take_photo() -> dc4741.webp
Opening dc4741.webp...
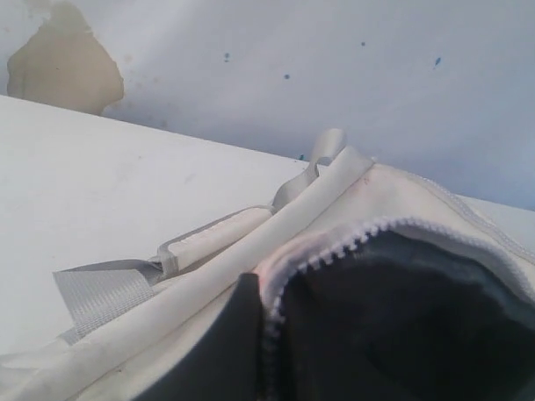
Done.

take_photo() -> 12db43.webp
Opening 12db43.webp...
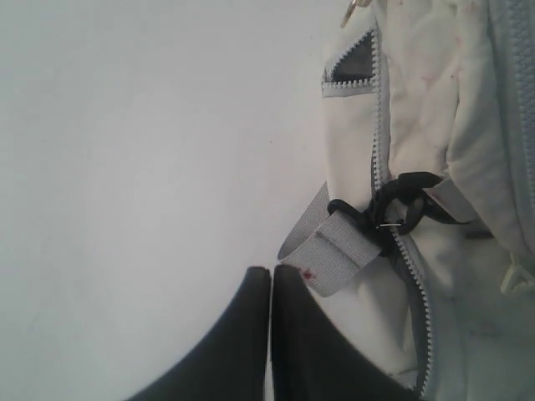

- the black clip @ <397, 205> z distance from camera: 242 mm
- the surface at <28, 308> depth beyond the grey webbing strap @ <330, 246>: 55 mm
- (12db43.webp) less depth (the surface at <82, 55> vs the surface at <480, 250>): the surface at <480, 250>
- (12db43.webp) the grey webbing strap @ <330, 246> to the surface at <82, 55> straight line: 244 mm
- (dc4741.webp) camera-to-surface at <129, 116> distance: 517 mm
